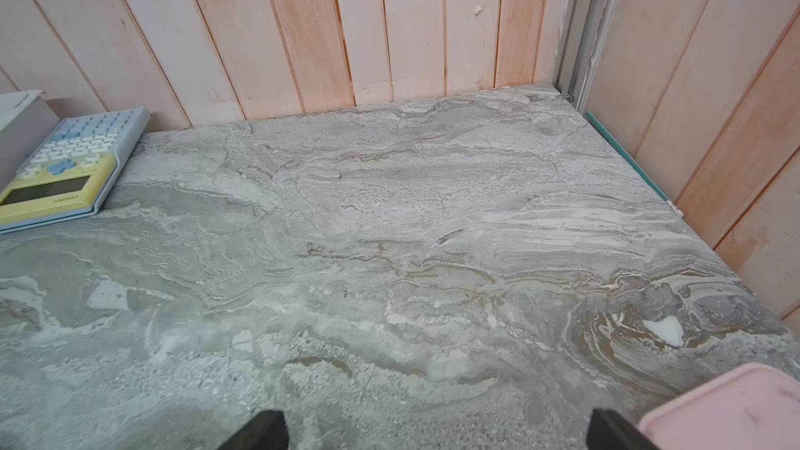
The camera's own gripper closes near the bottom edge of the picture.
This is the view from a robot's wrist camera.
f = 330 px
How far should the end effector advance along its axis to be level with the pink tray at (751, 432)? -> 1.2 inches
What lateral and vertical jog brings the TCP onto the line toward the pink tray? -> 5.2 inches right; 1.8 inches down
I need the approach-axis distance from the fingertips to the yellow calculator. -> 8.4 inches
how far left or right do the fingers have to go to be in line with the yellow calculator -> 13.0 inches left
